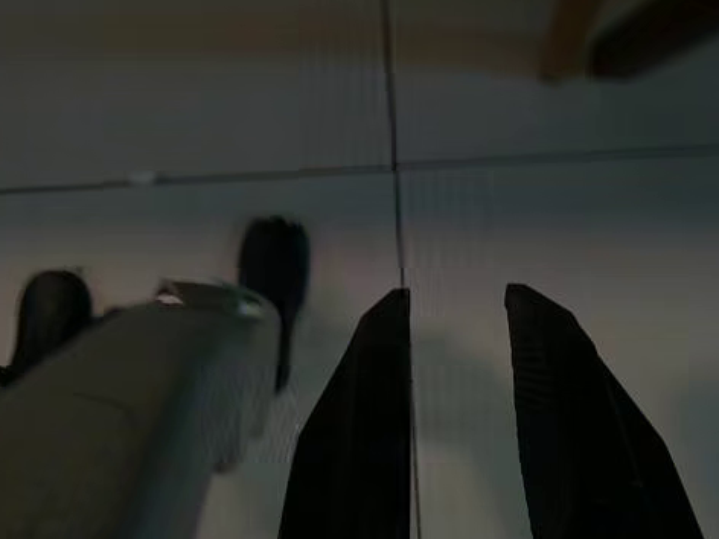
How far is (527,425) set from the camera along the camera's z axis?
0.293 feet

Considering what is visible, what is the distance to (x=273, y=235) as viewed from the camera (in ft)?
2.039

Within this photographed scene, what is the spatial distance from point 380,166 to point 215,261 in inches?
7.58

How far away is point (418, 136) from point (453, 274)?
148 millimetres

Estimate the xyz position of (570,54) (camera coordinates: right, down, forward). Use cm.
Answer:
(21.3, -21.8, 59.9)

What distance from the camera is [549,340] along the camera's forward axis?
0.287 ft

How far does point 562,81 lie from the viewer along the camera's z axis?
64.1 centimetres

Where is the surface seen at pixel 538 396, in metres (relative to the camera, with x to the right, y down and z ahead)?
(0.025, 0.018, 0.085)

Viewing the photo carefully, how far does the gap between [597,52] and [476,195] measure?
0.651 feet

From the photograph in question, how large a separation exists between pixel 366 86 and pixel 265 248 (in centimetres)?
19.8

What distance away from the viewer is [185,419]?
0.179 meters

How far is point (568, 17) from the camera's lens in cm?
53.2

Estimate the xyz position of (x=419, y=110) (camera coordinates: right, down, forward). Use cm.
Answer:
(6.3, -16.6, 63.2)

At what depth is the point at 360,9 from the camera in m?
0.634

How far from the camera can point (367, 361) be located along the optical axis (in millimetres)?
85

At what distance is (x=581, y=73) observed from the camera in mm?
645
